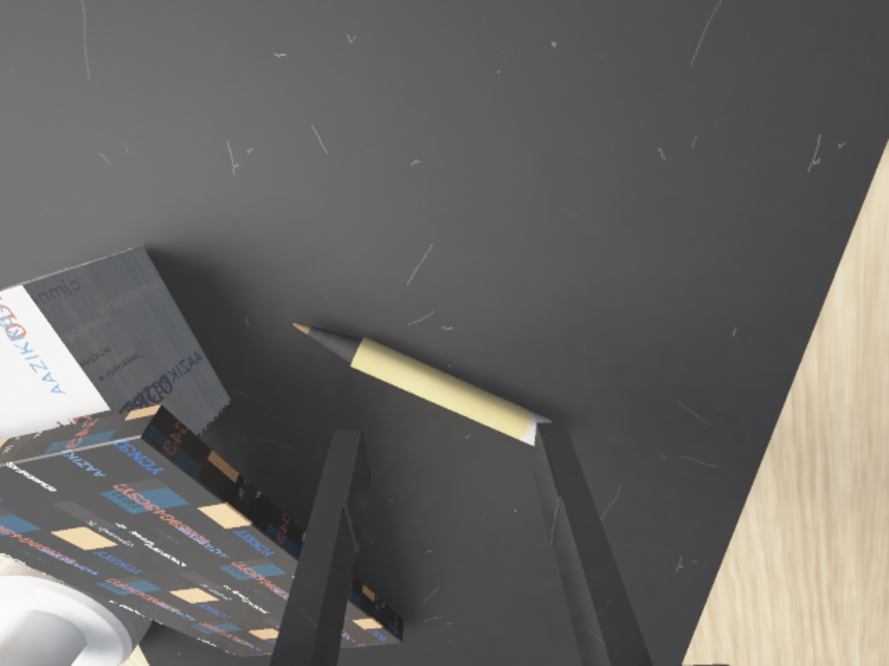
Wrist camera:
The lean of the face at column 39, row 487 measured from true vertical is 74 degrees.
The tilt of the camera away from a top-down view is 25 degrees.
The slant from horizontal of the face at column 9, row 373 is 0 degrees.
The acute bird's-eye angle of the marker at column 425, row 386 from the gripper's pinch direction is 27 degrees.
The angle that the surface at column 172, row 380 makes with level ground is 90 degrees.
